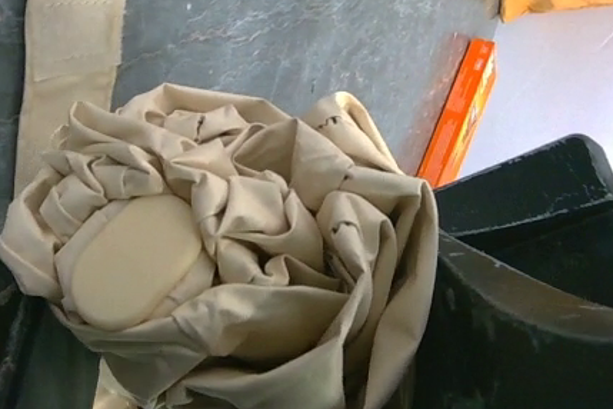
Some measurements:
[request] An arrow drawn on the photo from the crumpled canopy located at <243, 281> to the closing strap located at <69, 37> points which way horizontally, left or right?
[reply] left
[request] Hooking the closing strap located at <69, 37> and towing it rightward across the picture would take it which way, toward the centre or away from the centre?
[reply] toward the centre
